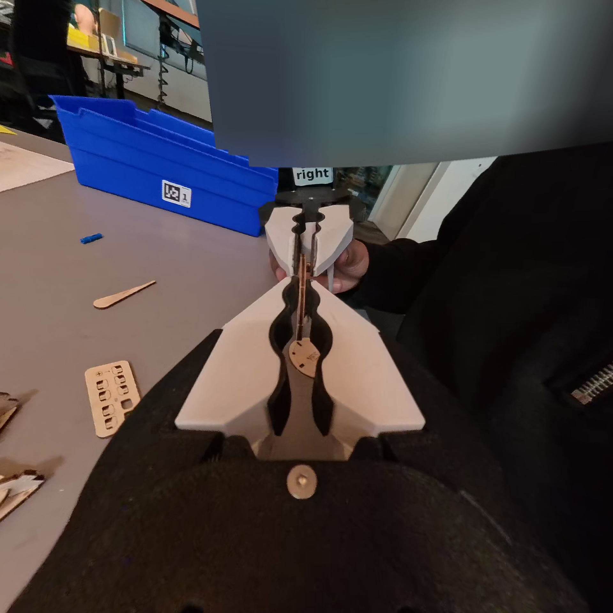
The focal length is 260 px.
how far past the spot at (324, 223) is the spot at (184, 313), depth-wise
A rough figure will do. about 7 centimetres
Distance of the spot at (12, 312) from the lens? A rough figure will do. about 19 centimetres
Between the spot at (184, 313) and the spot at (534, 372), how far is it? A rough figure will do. about 27 centimetres
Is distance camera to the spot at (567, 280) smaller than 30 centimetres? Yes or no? yes
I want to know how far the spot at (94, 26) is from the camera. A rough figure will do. about 275 centimetres
